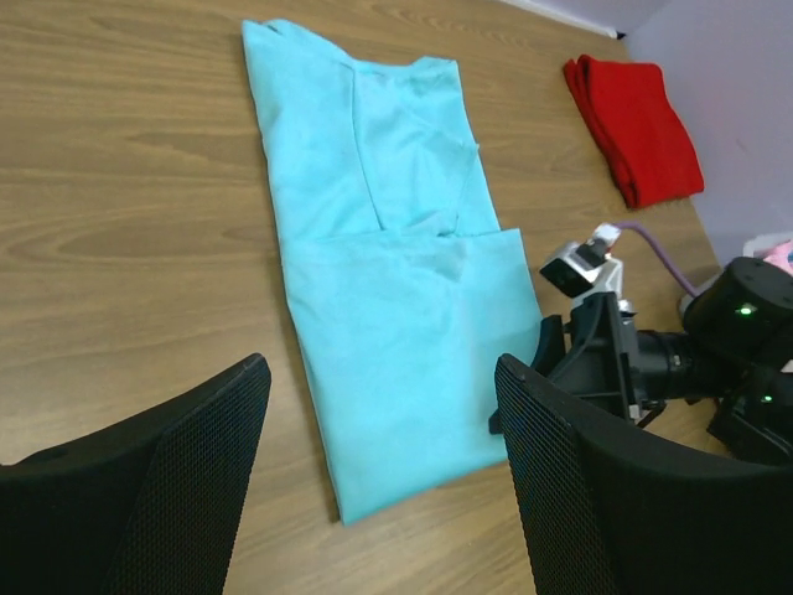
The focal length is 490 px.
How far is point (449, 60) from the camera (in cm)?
49.5
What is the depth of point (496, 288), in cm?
44.8
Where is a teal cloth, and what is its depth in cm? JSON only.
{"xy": [411, 294], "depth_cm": 39.0}
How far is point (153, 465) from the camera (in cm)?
8.1
